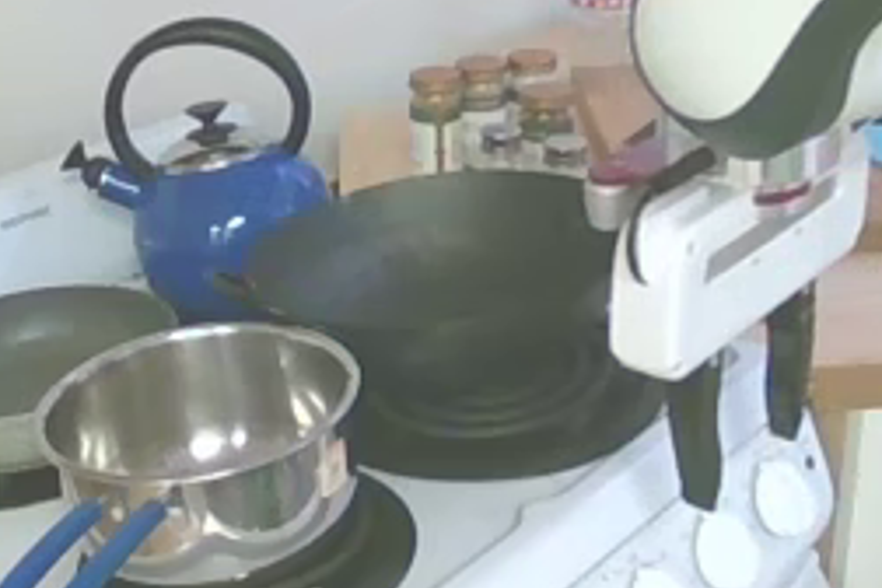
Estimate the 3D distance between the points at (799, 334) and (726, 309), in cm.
10.4
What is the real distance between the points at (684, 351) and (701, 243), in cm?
5.1
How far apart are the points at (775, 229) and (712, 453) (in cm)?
11.6
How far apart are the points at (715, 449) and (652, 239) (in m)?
0.14
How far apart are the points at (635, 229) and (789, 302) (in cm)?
16.8
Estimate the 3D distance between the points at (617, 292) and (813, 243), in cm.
14.0
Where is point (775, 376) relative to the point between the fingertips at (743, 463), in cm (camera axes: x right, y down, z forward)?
2.2, -4.5, 1.6
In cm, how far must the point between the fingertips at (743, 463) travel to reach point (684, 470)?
5.4
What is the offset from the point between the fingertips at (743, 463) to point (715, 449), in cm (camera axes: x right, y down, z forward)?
-2.9, -1.6, -5.0
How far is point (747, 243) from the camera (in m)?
0.66
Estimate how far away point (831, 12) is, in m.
0.47
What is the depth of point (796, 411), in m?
0.75
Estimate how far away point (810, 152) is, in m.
0.64
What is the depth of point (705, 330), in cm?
64.4
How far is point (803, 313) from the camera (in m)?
0.73
